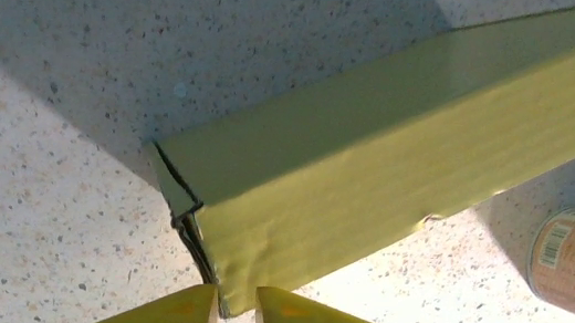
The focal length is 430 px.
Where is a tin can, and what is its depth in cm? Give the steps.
Position in the image: (555, 264)
Edges: (555, 214), (555, 304)
Apparent span = 304 - 214 = 90 px
Physical span ≈ 6.0 cm
Depth = focal length × physical span / apparent span = 430 × 6.0 / 90 = 28.7 cm
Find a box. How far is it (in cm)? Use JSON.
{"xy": [292, 187], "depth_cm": 11.0}
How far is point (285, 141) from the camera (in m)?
0.139
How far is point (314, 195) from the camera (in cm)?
11.2
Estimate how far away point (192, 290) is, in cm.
8.5
